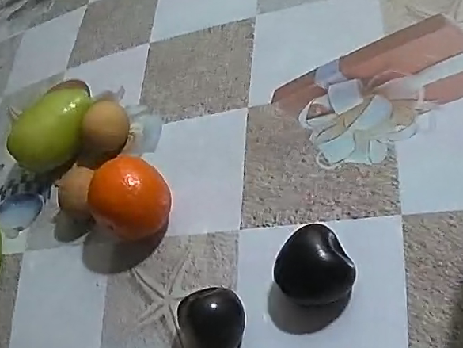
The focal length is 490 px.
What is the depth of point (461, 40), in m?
0.203
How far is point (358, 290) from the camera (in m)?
0.182
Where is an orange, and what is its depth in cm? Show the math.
Location: (130, 196)
Edges: (109, 228), (152, 167)
Size in the image = √((152 − 109)² + (228 − 167)²) = 75 px
Actual size ≈ 3.2 cm
Distance from the camera = focal length × actual size / size in the image = 490 × 3.2 / 75 = 20.9 cm
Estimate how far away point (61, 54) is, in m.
0.292
